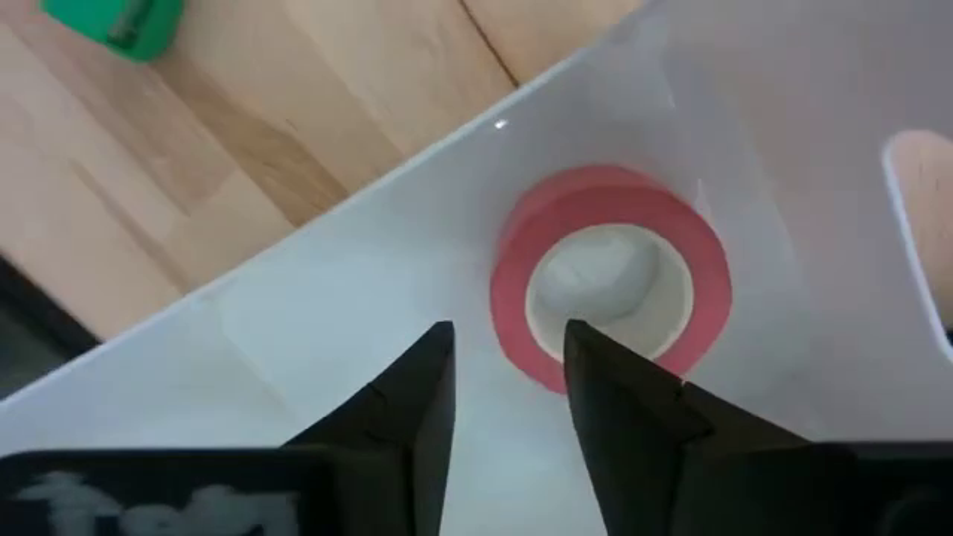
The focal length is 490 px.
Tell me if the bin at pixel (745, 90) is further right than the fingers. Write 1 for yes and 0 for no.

1

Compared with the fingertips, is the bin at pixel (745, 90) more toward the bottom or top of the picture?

The bin at pixel (745, 90) is nearer the top of the picture than the fingertips.

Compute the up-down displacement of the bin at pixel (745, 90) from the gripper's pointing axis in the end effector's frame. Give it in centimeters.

According to the wrist camera, the bin at pixel (745, 90) sits relative to the claw's center line at 5.4 cm up.

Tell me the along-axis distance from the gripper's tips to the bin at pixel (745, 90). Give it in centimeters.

Along the tool axis, the bin at pixel (745, 90) sits beyond the tool tip by 4.2 cm.

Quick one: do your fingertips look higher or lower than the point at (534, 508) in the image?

The fingertips are higher in the image.

